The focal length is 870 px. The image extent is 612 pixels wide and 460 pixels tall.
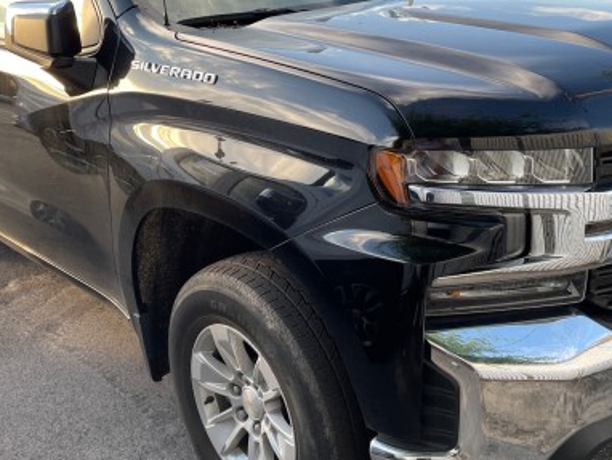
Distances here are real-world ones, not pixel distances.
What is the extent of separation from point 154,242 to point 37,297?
200cm

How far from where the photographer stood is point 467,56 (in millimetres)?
2166

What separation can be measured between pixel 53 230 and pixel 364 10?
1410 millimetres

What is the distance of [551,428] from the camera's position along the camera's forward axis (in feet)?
6.17

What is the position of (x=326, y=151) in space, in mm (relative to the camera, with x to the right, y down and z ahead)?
(47, -183, 2024)

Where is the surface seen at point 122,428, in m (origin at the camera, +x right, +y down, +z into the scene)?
(-0.67, 0.73, 3.24)

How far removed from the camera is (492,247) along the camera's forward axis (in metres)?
1.88

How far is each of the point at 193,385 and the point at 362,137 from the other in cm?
109

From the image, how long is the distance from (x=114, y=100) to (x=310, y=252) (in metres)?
0.99

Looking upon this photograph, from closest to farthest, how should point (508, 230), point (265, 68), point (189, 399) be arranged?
point (508, 230)
point (265, 68)
point (189, 399)

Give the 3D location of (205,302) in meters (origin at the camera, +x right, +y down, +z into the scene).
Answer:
(-0.27, 0.20, 2.41)

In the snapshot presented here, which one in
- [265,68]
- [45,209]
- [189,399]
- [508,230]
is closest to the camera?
[508,230]

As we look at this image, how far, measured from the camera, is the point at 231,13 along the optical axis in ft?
9.42

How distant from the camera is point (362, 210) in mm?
1955

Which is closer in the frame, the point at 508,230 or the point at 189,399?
the point at 508,230

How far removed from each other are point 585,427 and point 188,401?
1.25m

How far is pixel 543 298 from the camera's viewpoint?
1.94 metres

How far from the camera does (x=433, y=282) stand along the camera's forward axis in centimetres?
188

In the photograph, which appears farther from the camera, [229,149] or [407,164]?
[229,149]

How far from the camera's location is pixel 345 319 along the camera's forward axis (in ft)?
6.58

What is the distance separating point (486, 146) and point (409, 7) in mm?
1134

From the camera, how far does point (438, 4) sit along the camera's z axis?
9.50 ft

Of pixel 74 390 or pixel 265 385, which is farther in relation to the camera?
pixel 74 390
